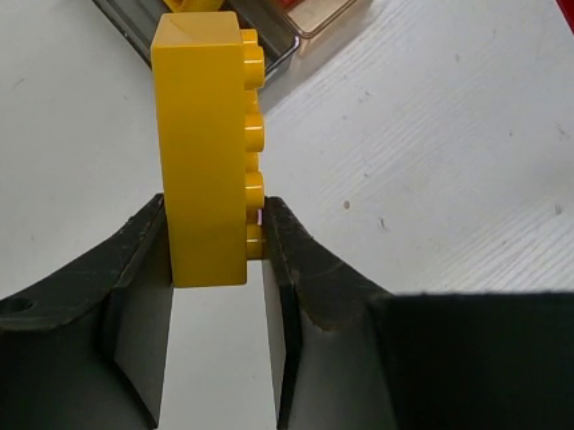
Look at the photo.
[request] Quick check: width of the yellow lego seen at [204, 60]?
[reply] about 2.3 cm
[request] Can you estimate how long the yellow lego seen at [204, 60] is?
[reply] about 6.7 cm
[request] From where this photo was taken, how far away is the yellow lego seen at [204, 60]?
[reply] about 10.7 cm
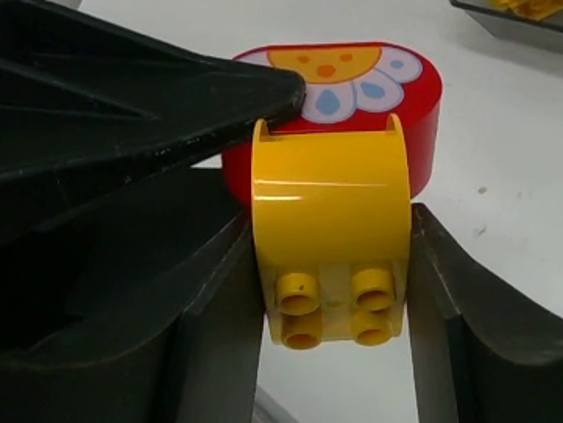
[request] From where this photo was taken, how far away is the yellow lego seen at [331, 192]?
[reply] about 12.5 cm
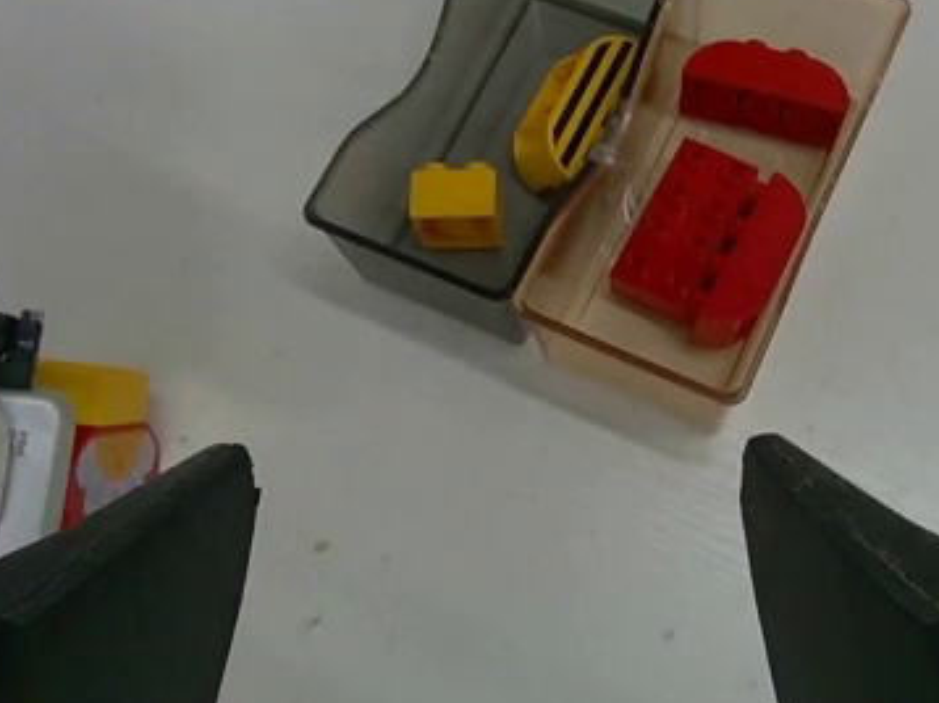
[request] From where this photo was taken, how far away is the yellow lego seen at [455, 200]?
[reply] about 38.0 cm
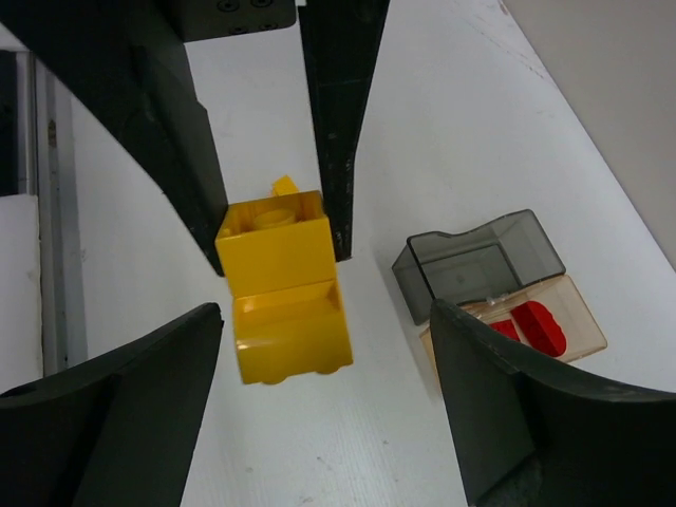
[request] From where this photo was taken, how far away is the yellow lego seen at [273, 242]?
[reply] about 12.0 cm
